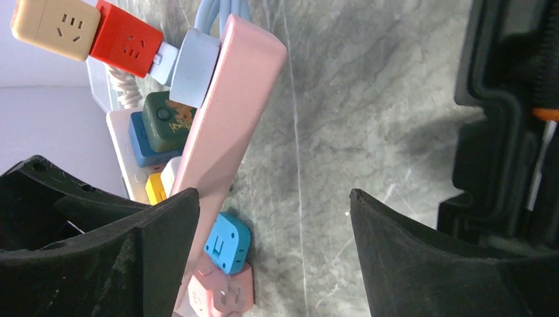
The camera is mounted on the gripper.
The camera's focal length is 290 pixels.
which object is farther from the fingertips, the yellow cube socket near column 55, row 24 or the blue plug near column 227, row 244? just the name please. The yellow cube socket.
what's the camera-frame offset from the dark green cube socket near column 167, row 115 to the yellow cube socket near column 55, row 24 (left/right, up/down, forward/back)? 9.0 cm left / 8.0 cm up / 4.3 cm back.
